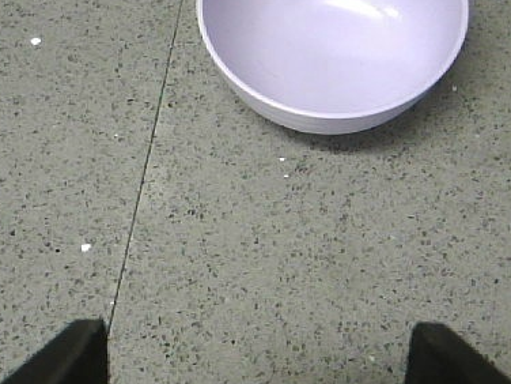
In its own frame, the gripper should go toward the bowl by 4 cm to the right and 4 cm up.
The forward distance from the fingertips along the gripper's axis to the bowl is 29 cm.
